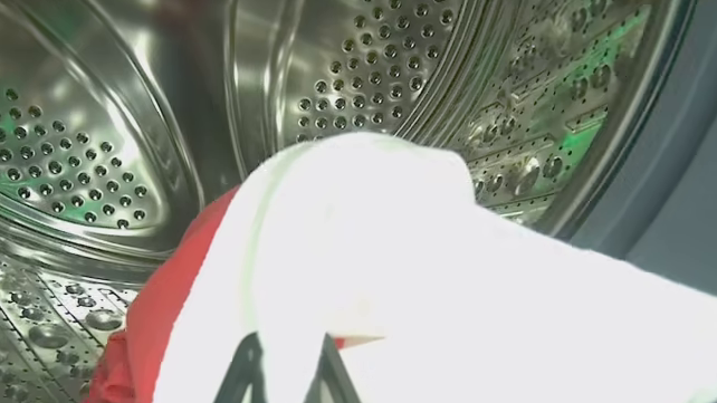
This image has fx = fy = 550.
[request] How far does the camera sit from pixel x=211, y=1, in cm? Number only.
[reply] 38.0
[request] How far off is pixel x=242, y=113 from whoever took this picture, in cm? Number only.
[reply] 41.7
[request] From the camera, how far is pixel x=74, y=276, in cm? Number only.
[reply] 39.2
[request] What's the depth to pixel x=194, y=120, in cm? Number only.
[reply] 41.0
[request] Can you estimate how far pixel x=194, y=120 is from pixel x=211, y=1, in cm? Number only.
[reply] 8.2
